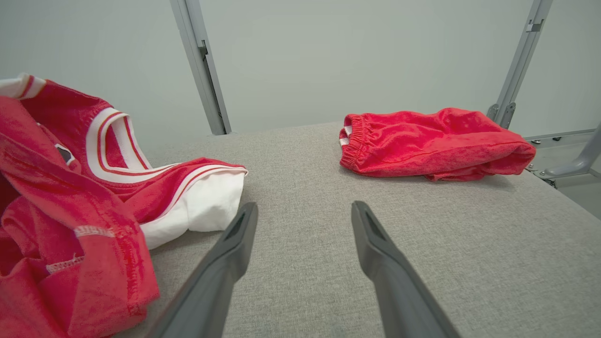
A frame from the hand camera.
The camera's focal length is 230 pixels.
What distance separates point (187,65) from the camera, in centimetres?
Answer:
62.6 cm from the camera.
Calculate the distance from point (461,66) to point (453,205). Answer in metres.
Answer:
Somewhere around 0.705 m.
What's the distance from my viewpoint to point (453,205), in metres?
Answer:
Looks like 0.233 m.
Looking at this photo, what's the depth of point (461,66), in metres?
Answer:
Maybe 0.721 m.
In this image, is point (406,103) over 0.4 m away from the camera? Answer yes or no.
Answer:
Yes.
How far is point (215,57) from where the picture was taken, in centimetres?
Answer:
The depth is 62.5 cm.
